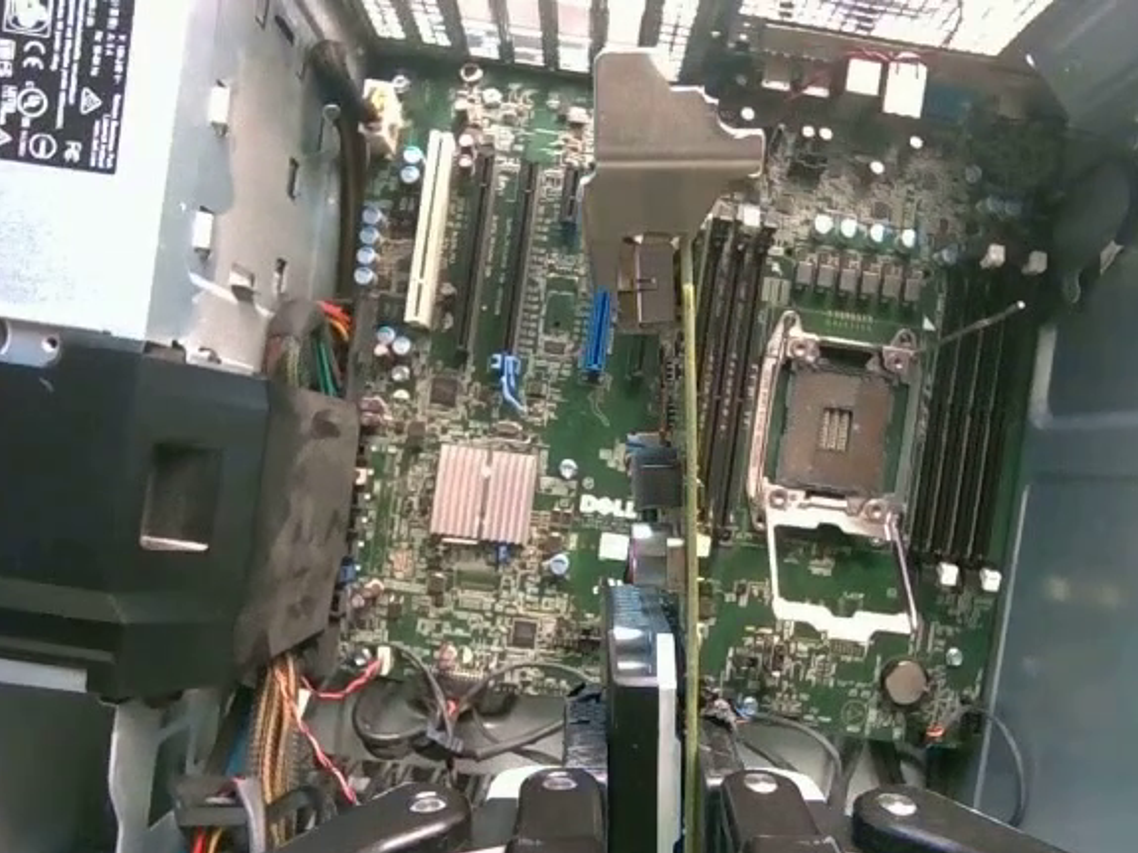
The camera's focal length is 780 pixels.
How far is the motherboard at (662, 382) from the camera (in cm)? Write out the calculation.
True span ~ 30.4 cm
Endpoints: (372, 344), (1018, 429)
Span in the image = sqrt((1018 - 372)**2 + (429 - 344)**2) = 652 px
Depth = focal length * true span / span in the image = 780 * 30.4 / 652 = 36.4 cm
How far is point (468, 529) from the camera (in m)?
0.355
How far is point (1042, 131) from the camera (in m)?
0.367
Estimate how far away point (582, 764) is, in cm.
12.3
